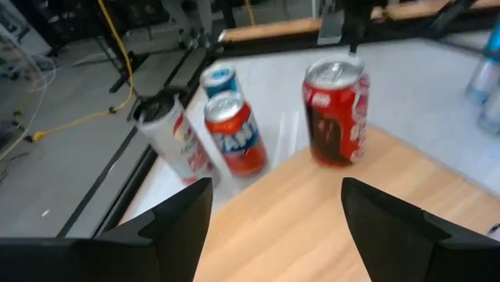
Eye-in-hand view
The placed can at pixel <230, 120> measures six centimetres across.
The camera is separated from the blue-topped can at pixel <217, 78> by thirty-five centimetres.
The camera sees the placed can at pixel <230, 120> at a depth of thirty-one centimetres.
The actual length of the placed can at pixel <230, 120> is close to thirteen centimetres.
